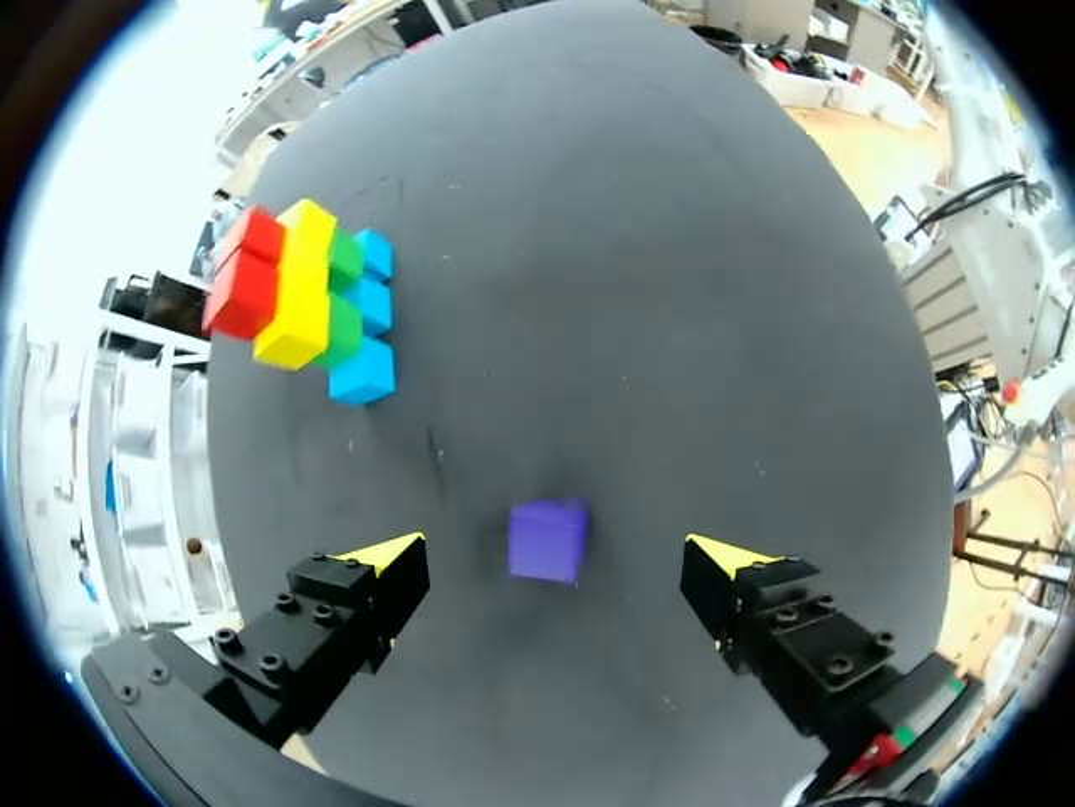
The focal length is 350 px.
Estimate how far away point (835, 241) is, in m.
0.154
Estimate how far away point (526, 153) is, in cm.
21.0
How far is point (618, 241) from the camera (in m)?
0.185
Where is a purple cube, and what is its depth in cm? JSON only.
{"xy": [546, 530], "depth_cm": 14.5}
